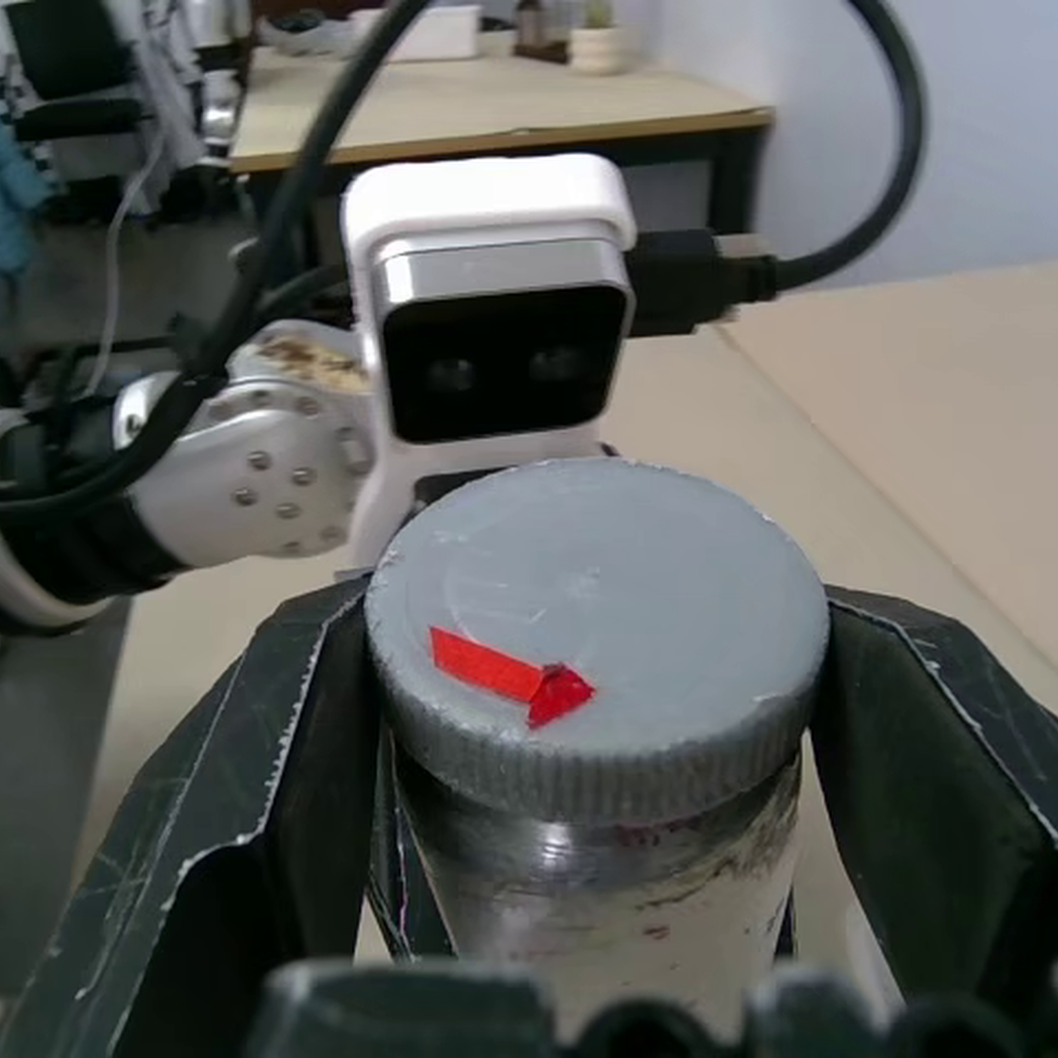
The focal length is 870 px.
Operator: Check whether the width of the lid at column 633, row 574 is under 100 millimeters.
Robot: Yes
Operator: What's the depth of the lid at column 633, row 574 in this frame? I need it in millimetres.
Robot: 91
